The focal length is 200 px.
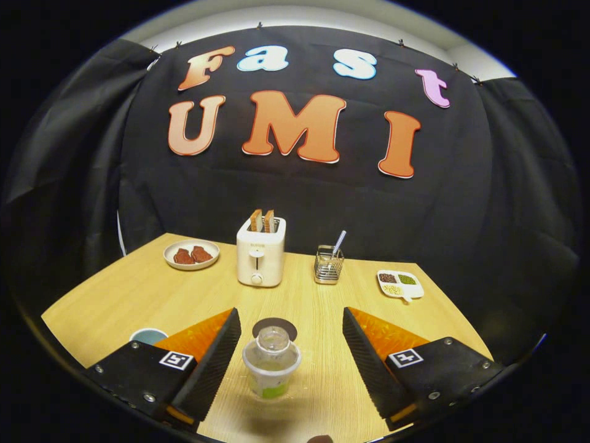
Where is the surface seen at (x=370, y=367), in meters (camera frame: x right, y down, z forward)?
(0.039, 0.083, 0.070)

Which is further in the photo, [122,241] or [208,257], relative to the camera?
[122,241]

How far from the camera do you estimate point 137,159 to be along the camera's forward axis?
75.6cm

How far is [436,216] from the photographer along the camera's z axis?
2.222 ft

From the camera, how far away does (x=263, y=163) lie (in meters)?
0.69

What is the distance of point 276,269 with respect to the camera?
48.8 cm

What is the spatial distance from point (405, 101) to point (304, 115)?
43.5cm

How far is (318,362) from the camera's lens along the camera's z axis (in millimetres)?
257

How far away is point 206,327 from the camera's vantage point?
0.337 ft

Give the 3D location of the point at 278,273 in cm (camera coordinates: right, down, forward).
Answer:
(-4.1, 15.1, 49.6)

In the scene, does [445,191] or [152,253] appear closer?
[152,253]

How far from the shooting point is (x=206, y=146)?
2.326 ft

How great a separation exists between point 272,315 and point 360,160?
2.015 ft

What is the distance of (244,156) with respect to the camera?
27.47 inches

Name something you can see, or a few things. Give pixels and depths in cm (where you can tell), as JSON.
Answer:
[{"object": "desk", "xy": [139, 295], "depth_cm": 33.7}, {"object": "cup", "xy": [147, 335], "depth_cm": 20.2}, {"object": "white toaster", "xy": [260, 258], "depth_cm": 46.5}, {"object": "white plate", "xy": [192, 255], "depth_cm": 58.5}, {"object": "small wire holder", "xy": [328, 264]}, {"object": "white divided dish", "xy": [400, 283], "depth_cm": 52.3}]

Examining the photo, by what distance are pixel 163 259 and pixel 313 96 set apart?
0.83m

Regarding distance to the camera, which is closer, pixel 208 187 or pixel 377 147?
pixel 377 147

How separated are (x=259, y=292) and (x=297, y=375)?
26.9 centimetres
